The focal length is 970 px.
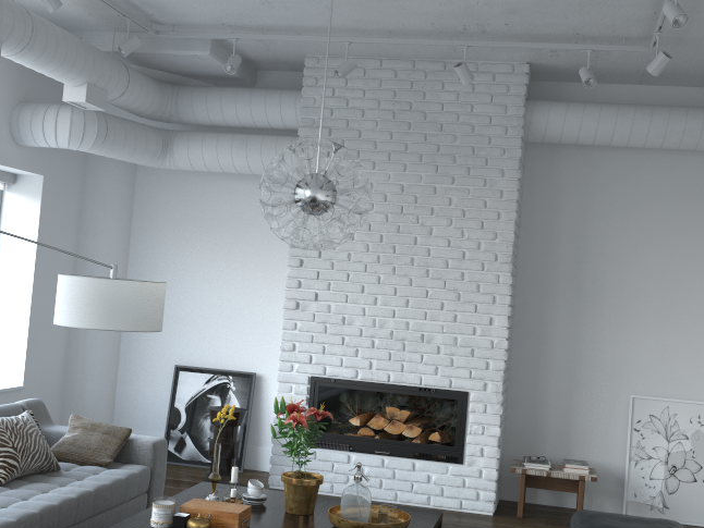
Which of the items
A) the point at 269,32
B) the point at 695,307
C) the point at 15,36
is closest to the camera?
the point at 15,36

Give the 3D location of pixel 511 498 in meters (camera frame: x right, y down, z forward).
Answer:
(1.21, 1.77, 7.32)

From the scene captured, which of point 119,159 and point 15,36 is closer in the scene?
point 15,36

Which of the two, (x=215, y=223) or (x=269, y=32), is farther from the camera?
(x=215, y=223)

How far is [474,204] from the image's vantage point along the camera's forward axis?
6.89 m

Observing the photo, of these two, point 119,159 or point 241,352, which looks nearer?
point 119,159

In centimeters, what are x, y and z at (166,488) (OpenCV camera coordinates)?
(-130, 158, 687)

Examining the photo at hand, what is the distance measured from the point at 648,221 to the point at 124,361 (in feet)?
14.2

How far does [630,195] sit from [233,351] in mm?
3350

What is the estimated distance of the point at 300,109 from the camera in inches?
283

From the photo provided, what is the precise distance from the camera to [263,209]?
15.6 feet

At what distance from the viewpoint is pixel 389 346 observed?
6973 mm

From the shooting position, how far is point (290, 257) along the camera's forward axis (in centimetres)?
718

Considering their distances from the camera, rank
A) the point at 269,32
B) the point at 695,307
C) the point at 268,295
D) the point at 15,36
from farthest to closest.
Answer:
the point at 268,295
the point at 695,307
the point at 269,32
the point at 15,36

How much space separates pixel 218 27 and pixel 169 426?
3193mm

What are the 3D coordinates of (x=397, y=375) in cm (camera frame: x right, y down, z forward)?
(33, 80, 695)

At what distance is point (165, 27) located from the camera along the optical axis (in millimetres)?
6799

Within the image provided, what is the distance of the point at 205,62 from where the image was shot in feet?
23.5

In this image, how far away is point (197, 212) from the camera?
314 inches

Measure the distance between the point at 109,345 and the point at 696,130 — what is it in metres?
4.85

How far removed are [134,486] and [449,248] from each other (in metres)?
2.79

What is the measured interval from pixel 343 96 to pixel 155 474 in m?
3.07

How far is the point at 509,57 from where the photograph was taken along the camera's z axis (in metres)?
6.77
